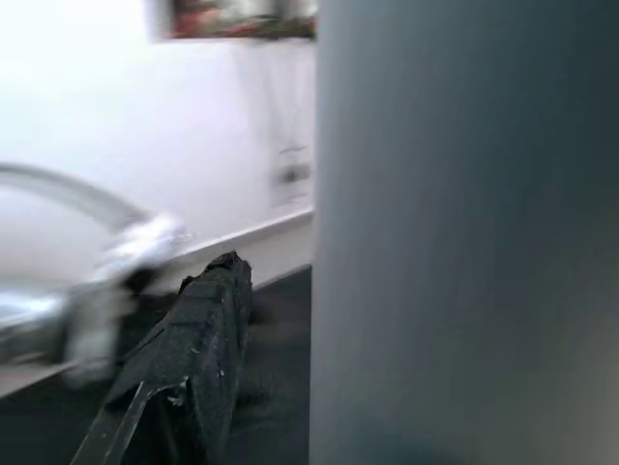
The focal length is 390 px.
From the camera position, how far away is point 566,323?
0.04 metres

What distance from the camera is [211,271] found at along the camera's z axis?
90mm

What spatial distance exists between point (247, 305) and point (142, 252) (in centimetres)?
17.0

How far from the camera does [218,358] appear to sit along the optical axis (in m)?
0.07

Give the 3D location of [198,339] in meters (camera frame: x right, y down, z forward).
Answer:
(-0.020, 0.019, 0.068)

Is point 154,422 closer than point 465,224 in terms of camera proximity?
No

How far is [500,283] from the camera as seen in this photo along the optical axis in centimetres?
4.0

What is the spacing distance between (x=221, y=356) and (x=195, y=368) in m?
0.01

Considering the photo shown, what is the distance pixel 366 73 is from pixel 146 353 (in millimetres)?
57

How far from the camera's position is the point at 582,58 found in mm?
34

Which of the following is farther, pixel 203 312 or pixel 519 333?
pixel 203 312

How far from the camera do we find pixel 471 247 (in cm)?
3.9

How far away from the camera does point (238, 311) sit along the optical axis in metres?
0.09

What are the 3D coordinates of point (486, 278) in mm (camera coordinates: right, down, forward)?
(18, 5, 40)

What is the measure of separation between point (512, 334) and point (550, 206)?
0.55 inches

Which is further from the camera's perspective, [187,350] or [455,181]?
[187,350]

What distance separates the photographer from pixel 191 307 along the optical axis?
76mm

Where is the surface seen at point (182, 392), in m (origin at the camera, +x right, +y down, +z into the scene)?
(-0.020, 0.025, 0.061)

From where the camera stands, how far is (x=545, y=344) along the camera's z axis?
0.135 ft
